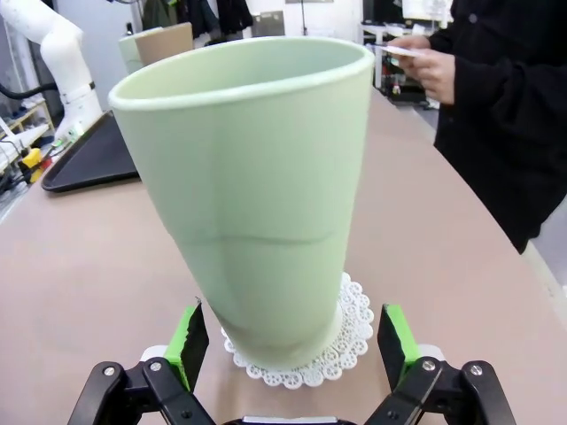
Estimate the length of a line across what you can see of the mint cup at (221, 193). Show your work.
Real span ≈ 6.8 cm
Opposite edges: (144, 184), (352, 210)
Span in pixels = √((352 − 144)² + (210 − 184)²) = 210 px
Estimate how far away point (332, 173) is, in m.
0.087
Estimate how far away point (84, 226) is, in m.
0.302
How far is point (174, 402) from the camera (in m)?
0.076
